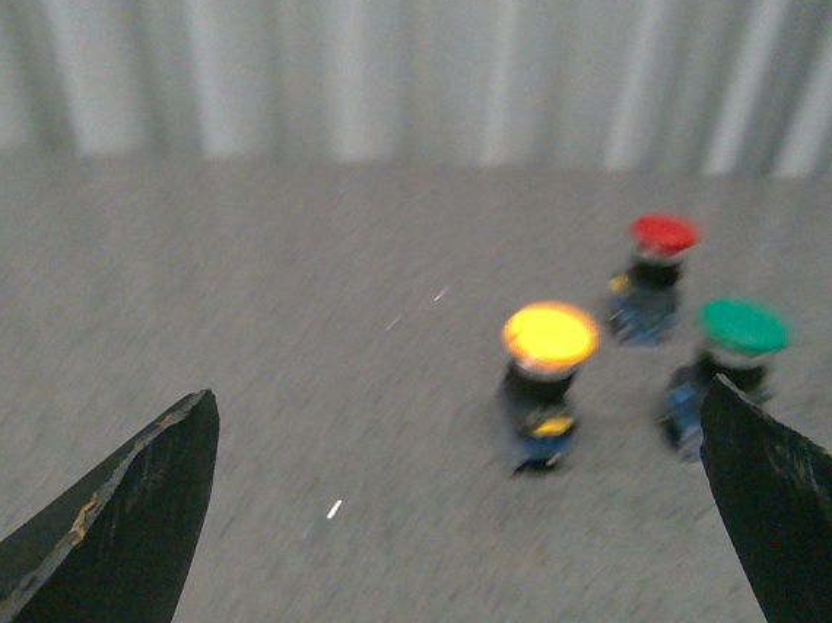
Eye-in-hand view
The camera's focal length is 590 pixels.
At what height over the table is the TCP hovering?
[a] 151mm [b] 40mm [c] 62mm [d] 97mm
[a]
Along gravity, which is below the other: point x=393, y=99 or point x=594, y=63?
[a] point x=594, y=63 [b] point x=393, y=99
[b]
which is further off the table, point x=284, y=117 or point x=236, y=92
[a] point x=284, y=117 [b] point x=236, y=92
[b]
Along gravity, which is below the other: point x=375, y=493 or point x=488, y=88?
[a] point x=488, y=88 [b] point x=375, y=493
[b]
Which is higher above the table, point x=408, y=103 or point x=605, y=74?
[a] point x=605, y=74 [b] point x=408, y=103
[a]
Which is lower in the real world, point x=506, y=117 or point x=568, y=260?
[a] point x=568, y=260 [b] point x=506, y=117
[a]
